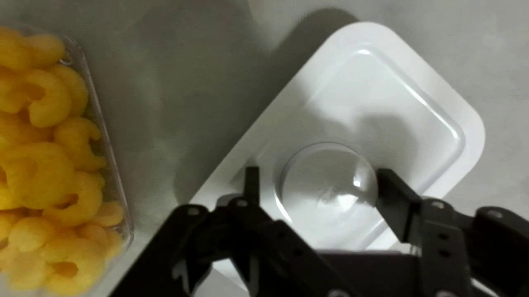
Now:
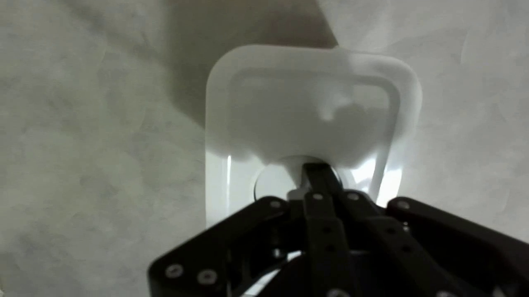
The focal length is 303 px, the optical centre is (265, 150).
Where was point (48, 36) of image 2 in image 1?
out of view
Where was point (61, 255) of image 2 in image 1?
out of view
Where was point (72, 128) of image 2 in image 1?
out of view
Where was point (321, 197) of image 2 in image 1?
on the gripper
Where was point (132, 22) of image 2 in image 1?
out of view
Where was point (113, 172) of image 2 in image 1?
out of view
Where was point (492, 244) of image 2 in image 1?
on the gripper
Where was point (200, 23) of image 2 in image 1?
out of view
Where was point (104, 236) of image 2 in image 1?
out of view
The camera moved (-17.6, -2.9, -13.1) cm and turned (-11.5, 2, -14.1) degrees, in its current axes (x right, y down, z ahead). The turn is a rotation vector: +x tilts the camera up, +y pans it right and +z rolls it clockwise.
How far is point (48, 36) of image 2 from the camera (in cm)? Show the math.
Match in image 1: out of view, so can't triangulate
Estimated depth: about 30.6 cm
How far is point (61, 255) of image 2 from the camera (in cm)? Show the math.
Match in image 1: out of view, so can't triangulate
Estimated depth: about 43.2 cm
